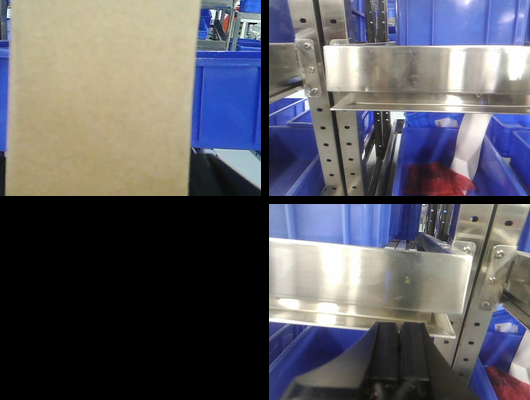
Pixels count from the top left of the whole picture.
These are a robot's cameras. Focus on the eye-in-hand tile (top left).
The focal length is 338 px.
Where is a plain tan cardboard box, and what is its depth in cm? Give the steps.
Location: (101, 102)
Edges: (9, 94), (192, 96)
Size in the image = √((192 - 9)² + (96 - 94)²) = 183 px
Actual size ≈ 4.6 cm
Distance from the camera = focal length × actual size / size in the image = 338 × 4.6 / 183 = 8.5 cm
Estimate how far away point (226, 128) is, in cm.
60.2
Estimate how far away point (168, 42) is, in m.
0.08
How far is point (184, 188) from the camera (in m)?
0.09
